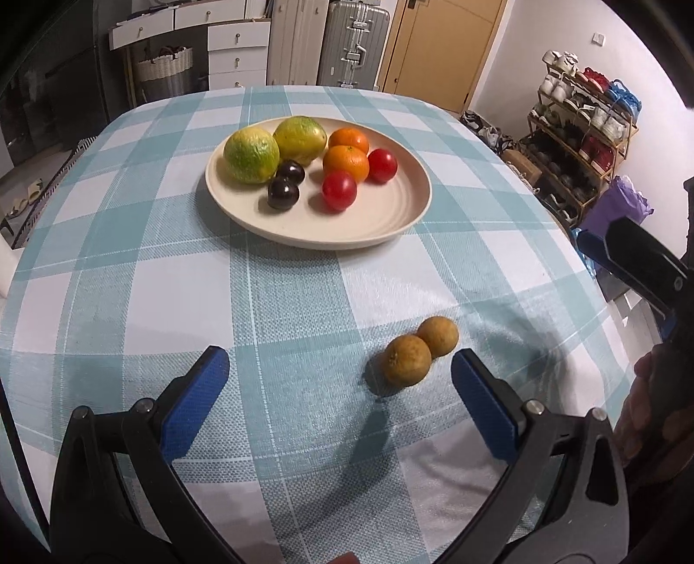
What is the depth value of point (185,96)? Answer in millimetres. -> Around 361 mm.
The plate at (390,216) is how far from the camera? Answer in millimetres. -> Around 220 mm.
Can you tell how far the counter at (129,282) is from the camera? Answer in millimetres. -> Around 147 mm.
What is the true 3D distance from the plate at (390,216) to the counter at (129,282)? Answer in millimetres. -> Around 213 mm.
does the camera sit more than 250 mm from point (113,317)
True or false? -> False.
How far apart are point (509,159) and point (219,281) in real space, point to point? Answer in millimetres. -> Around 1665 mm.
